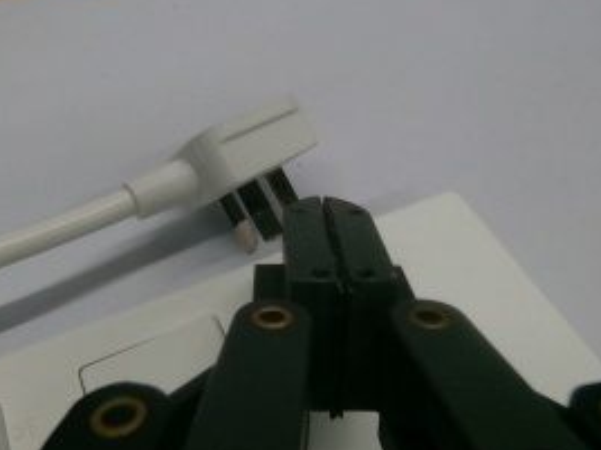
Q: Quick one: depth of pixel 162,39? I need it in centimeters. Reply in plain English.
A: In this image, the depth of pixel 162,39 is roughly 19.4 centimeters.
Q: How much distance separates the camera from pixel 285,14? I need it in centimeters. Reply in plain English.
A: From where the picture was taken, pixel 285,14 is about 21.7 centimeters away.
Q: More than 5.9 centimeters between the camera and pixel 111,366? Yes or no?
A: yes
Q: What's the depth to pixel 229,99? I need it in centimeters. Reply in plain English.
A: The depth of pixel 229,99 is 18.1 centimeters.
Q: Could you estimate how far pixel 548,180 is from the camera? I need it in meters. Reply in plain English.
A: The range from the camera to pixel 548,180 is 0.187 meters.
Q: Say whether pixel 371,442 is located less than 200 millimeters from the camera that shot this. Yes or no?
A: yes
